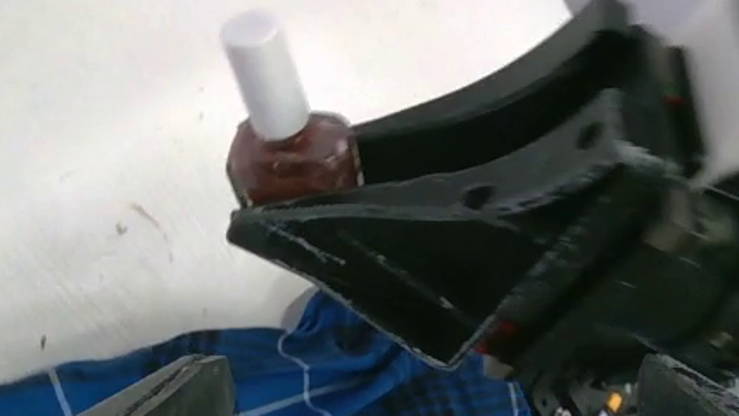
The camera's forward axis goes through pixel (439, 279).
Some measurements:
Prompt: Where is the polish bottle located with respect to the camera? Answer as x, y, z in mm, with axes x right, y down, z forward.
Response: (-40, -36, 208)

